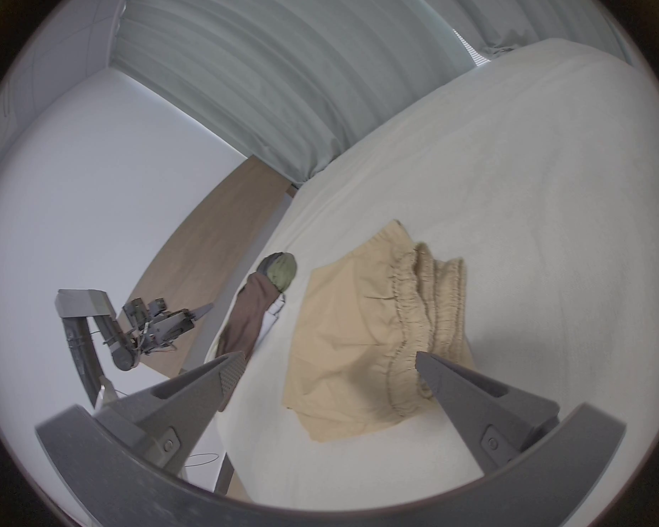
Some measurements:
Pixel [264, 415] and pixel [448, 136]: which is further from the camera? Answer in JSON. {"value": "pixel [448, 136]"}
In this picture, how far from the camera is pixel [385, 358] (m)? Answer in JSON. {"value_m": 0.169}
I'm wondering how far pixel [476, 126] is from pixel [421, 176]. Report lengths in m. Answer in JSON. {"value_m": 0.183}
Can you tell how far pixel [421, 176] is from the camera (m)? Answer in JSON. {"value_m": 0.323}
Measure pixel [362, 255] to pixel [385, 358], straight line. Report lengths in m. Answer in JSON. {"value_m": 0.156}
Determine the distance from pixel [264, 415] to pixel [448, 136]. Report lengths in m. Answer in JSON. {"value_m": 0.696}
